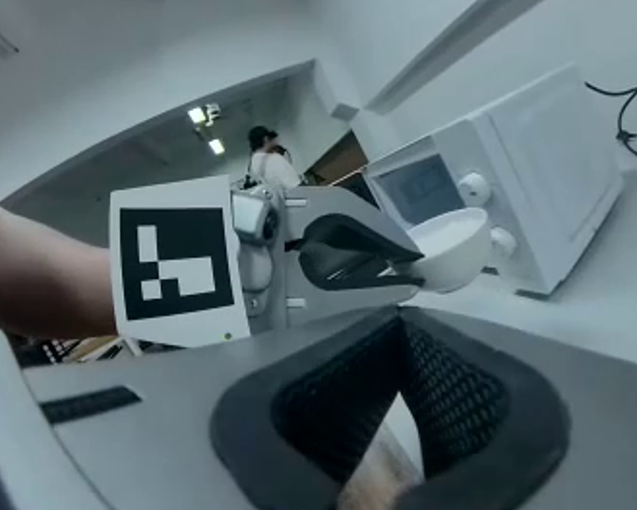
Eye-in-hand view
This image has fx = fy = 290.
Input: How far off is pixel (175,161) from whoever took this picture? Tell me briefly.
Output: Maybe 554.7 cm.
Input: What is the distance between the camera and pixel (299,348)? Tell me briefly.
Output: Its depth is about 9.0 cm.
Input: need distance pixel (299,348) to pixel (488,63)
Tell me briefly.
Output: Close to 179.7 cm.
